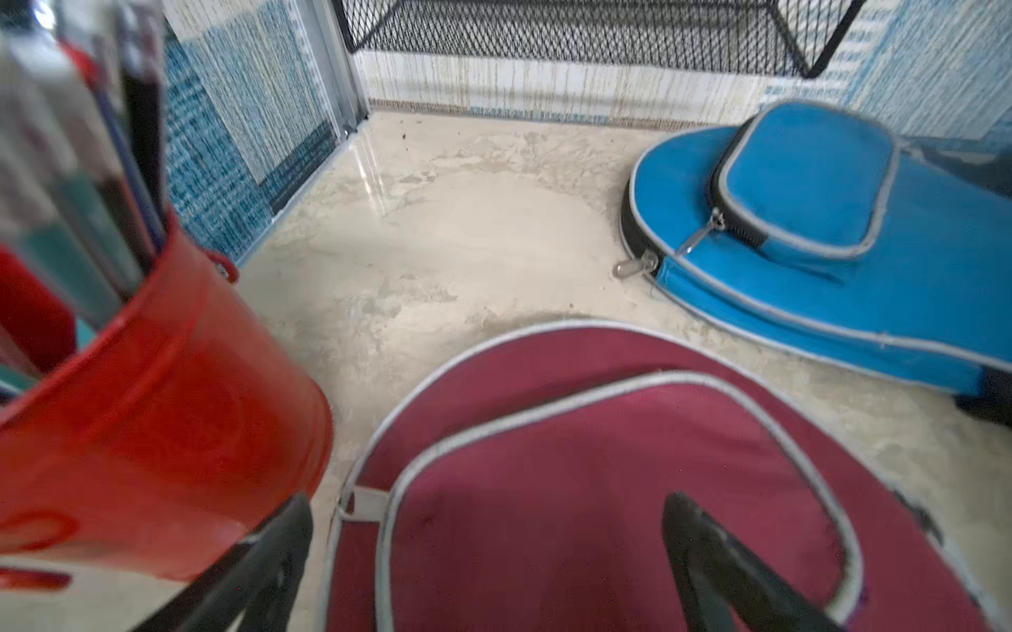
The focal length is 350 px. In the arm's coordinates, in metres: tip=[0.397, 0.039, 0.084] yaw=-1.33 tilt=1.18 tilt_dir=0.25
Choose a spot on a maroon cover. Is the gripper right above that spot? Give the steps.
Maroon cover: at (525, 521)
Where the gripper would land: (493, 538)
Error right in the image: about 0.011 m
Error up in the image: about 0.004 m
Image right, in the arm's axes = (cos(yaw), sin(yaw)) = (cos(-1.33), sin(-1.33)) = (0.238, -0.971)
Image up, in the arm's axes = (-sin(yaw), cos(yaw)) = (0.971, 0.238)
Move = error right * image right + error up * image up = 0.011 * (0.238, -0.971) + 0.004 * (0.971, 0.238) = (0.007, -0.010) m
Target = tip + move = (0.397, 0.039) + (0.007, -0.010) = (0.404, 0.029) m
Distance to move = sqrt(0.007^2 + (-0.010)^2) = 0.012 m
Lined up (within 0.02 m)? 0.012 < 0.02, so yes
